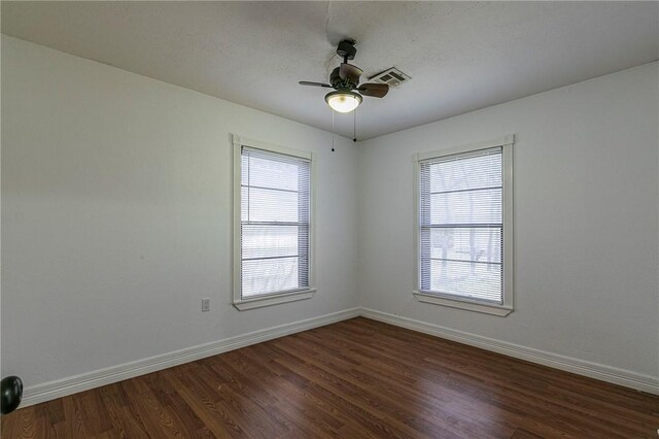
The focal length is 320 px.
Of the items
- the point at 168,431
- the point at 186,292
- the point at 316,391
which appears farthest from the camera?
the point at 186,292

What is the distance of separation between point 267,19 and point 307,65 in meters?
0.62

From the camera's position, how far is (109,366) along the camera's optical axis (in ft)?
8.89

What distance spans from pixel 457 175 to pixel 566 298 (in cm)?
167

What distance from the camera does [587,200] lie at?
2928 millimetres

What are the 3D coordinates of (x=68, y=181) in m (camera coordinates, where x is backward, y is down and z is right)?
(-2.57, -0.30, -2.09)

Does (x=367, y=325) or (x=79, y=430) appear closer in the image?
(x=79, y=430)

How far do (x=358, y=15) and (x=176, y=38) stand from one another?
1348 mm

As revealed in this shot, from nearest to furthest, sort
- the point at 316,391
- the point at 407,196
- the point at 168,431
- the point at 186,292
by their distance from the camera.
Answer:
1. the point at 168,431
2. the point at 316,391
3. the point at 186,292
4. the point at 407,196

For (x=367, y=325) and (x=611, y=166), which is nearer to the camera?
(x=611, y=166)

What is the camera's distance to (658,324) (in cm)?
258

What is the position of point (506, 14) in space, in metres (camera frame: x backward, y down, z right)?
(-2.08, -1.33, 1.15)

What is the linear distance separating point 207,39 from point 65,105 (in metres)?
1.29

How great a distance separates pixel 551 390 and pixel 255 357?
266cm

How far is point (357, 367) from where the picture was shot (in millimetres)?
3043

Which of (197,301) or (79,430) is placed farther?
(197,301)

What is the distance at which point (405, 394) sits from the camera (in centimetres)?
255

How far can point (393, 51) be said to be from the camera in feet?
8.20

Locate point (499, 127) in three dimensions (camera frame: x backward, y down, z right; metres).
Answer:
(-3.50, -1.01, 1.86)

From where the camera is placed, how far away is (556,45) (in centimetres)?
240

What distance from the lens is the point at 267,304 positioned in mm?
3797

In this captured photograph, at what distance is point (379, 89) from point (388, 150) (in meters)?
2.12

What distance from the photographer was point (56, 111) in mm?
2523
